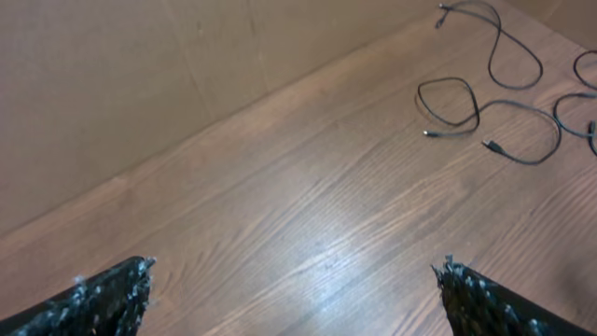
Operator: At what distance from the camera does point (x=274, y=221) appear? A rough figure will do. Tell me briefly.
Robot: About 0.59m.
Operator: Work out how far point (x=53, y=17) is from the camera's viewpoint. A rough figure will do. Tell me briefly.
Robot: Approximately 0.39m.
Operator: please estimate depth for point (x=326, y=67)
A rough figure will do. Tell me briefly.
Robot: It's about 0.77m away.
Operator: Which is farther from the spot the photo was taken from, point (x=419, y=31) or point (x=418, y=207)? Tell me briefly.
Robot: The more distant is point (x=419, y=31).
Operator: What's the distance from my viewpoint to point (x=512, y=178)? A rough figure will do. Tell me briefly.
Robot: 0.61m.
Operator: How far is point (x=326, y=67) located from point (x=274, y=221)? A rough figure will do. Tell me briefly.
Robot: roughly 0.42m
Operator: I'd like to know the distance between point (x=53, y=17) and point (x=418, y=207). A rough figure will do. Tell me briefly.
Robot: That's roughly 0.65m.
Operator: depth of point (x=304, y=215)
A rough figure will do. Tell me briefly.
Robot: About 0.59m from the camera.
